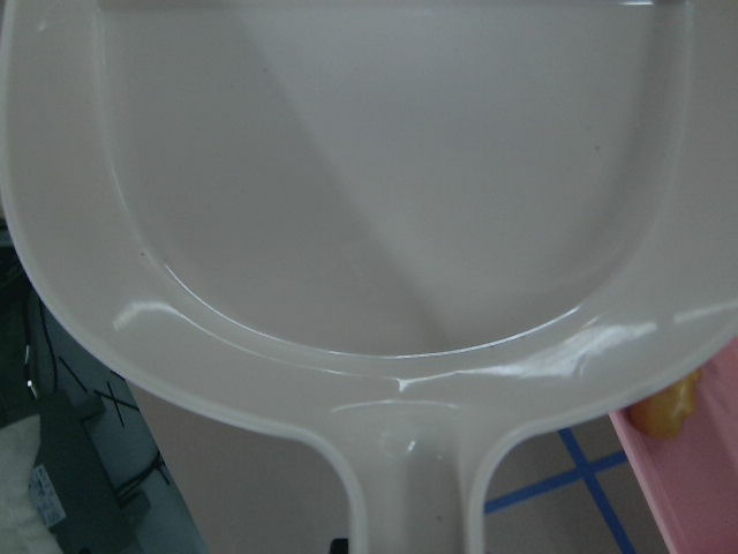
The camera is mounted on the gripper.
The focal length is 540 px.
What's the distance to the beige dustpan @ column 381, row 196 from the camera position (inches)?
~7.1 in
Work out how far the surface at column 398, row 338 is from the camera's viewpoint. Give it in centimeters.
~17.5 cm
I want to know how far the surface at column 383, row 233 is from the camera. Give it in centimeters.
~18.1 cm
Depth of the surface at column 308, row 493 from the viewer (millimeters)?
~527 mm
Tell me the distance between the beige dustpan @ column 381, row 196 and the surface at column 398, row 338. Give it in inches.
~1.9 in
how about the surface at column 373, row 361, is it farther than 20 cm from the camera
no
